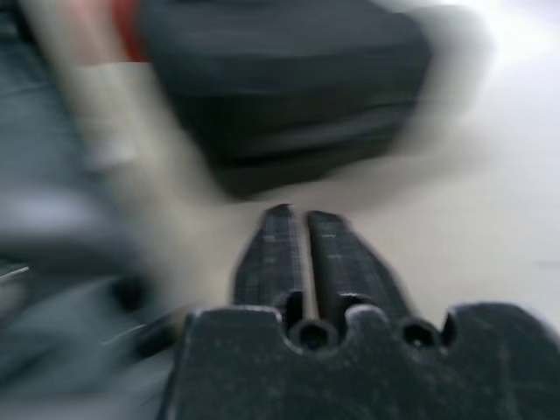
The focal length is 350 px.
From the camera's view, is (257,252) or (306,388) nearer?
(306,388)

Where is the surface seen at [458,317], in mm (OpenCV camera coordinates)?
(31, 19, 59)

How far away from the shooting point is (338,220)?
0.298 ft

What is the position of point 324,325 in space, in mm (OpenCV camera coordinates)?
(9, 21, 62)

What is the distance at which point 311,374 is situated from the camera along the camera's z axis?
0.051m

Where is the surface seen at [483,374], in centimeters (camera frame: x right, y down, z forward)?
(3.0, 2.4, 4.9)

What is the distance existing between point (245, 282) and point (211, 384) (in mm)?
23

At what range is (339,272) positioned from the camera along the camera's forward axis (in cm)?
7.0

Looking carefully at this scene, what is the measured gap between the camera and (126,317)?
0.147m

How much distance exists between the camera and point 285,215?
0.089 metres

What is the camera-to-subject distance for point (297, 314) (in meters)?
0.067

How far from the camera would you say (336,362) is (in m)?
0.052

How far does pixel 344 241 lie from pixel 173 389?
0.047m

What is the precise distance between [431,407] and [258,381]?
0.079 feet

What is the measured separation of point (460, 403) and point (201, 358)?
0.037 meters

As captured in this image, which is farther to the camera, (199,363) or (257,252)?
(257,252)

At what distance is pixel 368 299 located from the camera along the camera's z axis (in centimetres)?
6.6

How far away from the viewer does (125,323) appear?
0.482ft

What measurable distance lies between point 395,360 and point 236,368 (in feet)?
0.079

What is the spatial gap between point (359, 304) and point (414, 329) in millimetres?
11

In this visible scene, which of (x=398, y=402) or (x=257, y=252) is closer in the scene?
(x=398, y=402)
